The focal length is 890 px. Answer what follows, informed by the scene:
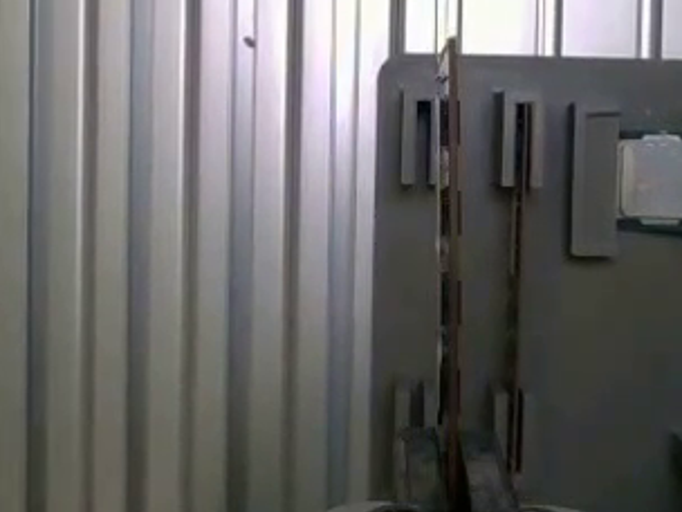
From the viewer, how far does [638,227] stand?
1.093 feet

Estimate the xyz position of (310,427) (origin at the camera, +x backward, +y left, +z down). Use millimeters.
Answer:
(-354, 11, 66)

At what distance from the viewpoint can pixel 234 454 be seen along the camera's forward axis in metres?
0.357

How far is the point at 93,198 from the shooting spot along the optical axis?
348 millimetres

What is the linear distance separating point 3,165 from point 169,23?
3.34 inches

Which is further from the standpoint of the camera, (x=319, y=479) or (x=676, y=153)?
(x=319, y=479)

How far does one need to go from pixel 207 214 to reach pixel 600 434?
6.85 inches

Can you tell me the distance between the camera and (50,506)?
36.2cm

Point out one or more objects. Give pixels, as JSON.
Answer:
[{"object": "ram", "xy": [449, 286]}]

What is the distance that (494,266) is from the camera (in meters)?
0.338

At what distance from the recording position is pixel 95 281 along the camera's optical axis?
1.154 feet

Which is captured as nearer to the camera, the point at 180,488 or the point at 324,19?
the point at 324,19

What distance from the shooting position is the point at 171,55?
0.340 meters

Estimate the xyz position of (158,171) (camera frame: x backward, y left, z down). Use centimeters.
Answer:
(-34.6, 7.1, -3.3)

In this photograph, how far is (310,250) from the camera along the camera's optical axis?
1.137ft

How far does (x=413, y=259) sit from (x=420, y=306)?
18 millimetres
